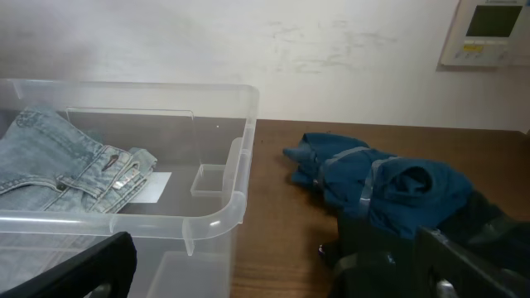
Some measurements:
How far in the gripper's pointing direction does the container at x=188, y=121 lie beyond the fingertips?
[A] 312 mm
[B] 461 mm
[A]
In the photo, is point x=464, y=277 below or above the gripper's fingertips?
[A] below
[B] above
[A]
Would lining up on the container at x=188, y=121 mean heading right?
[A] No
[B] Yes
[A]
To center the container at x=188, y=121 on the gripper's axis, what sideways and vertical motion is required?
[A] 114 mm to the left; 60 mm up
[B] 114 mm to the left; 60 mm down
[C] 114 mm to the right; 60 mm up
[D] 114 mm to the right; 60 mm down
[B]
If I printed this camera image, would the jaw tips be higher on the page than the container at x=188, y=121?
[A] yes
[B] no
[B]
